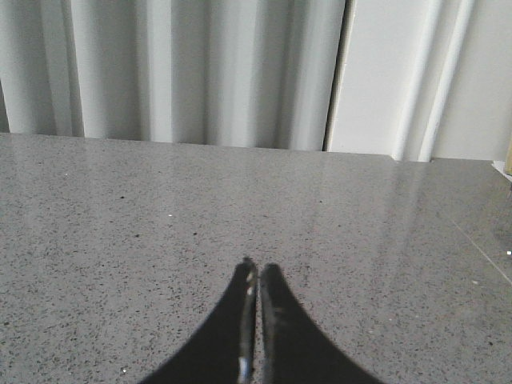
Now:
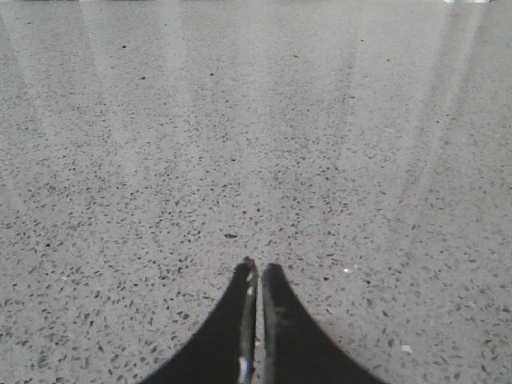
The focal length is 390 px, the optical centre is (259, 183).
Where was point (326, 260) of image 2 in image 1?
out of view
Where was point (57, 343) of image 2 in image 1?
out of view
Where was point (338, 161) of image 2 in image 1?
hidden
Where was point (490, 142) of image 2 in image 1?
[411, 324]
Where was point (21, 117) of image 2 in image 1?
[31, 277]
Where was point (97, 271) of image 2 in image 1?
out of view
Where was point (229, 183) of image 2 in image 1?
hidden
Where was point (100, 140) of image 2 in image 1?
[97, 307]
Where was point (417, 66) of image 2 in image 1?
[362, 234]
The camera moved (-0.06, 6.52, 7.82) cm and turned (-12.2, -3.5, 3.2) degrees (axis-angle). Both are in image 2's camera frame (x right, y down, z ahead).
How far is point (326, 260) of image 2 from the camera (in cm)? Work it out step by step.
Same point in image 1: out of view, so can't triangulate
Depth by eye ≈ 17.9 cm
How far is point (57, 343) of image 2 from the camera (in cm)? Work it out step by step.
Same point in image 1: out of view, so can't triangulate
Depth by eye ≈ 14.6 cm
